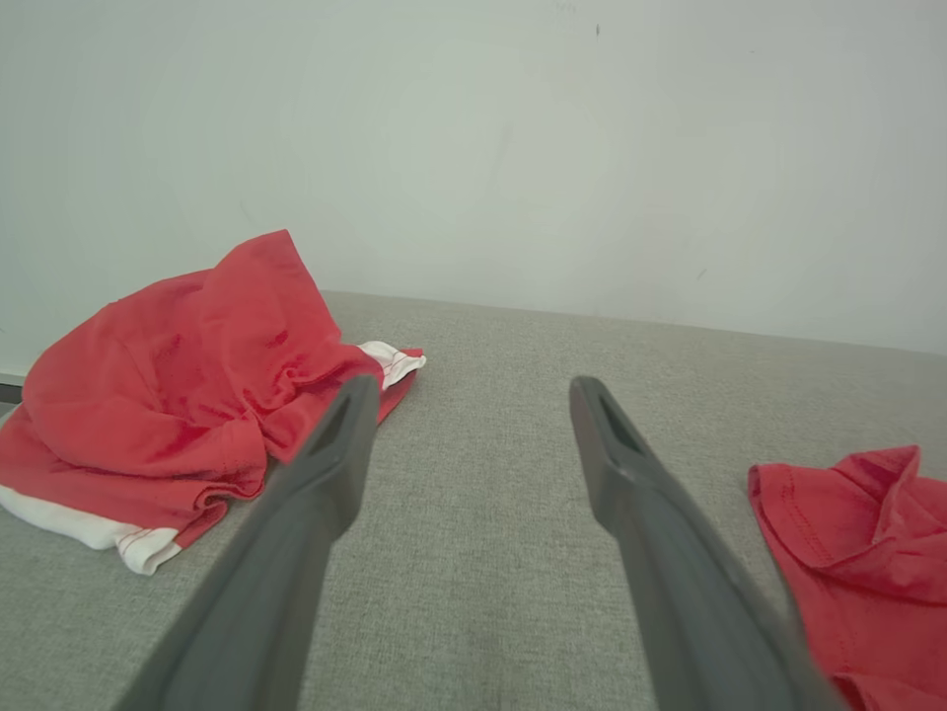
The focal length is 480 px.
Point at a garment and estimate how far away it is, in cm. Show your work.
Pixel: (182, 391)
Edges: (16, 515), (325, 308)
Apparent span = √((325 − 16)² + (515 − 308)²) = 372 px
Real span ≈ 20.8 cm
Depth = focal length × real span / apparent span = 480 × 20.8 / 372 = 26.8 cm
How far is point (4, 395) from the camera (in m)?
0.750
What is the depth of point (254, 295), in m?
0.316
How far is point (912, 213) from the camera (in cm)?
53.4
